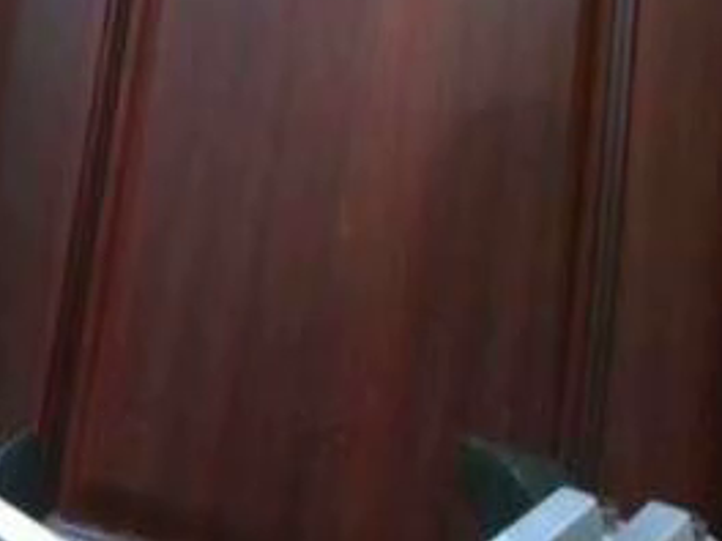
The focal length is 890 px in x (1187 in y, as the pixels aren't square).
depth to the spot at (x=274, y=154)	677 millimeters
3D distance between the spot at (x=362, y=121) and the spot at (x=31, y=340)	279 millimeters
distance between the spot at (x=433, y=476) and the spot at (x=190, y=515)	178 millimeters
